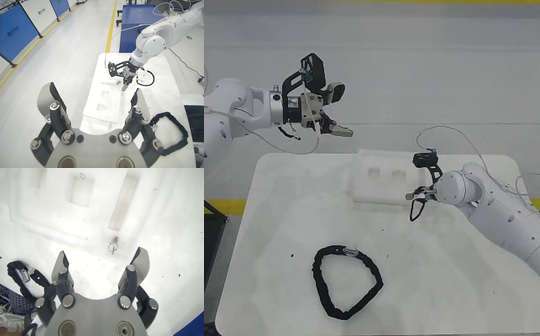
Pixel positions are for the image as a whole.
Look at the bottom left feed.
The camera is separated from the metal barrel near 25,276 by 24.1 cm.
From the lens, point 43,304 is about 6.7 cm away.
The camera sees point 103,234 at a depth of 15.4 cm.
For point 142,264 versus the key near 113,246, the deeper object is the key near 113,246.
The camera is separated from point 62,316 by 4.9 cm.
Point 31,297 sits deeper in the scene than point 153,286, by 11.1 cm.
